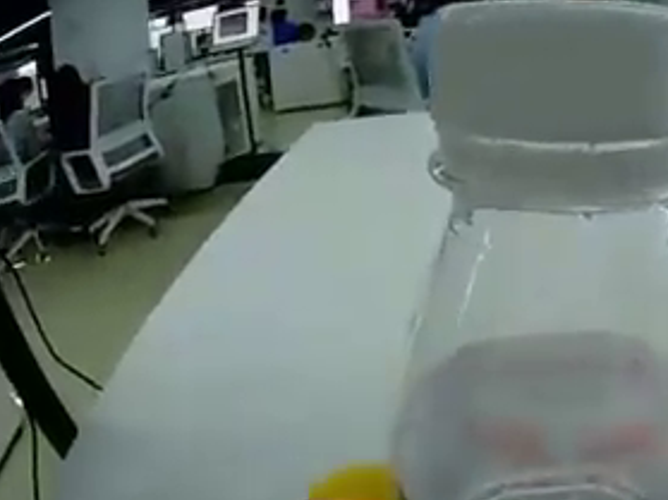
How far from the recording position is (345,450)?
22.6 cm

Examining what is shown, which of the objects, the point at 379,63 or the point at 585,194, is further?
the point at 379,63

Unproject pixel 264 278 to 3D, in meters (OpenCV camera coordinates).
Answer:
(-0.056, 0.022, 0.398)

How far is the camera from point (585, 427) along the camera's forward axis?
5.4 centimetres

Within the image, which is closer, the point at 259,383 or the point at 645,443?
the point at 645,443

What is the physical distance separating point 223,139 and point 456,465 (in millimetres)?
3482

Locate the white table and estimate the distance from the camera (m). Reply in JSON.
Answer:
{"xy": [286, 350], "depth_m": 0.309}

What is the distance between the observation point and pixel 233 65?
130.13 inches

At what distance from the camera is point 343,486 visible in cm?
9.8

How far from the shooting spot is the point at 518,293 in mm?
56

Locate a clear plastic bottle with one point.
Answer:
(568,374)

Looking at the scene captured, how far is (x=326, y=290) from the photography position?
0.36m

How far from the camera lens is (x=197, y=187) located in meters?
3.39

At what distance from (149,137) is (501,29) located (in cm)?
311.0

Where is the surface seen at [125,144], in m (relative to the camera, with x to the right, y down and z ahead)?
(-1.242, -0.554, 2.692)

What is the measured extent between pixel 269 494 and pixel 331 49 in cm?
493.5

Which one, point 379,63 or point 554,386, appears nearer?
point 554,386

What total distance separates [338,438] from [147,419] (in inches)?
4.88

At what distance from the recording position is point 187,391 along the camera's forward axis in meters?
0.29
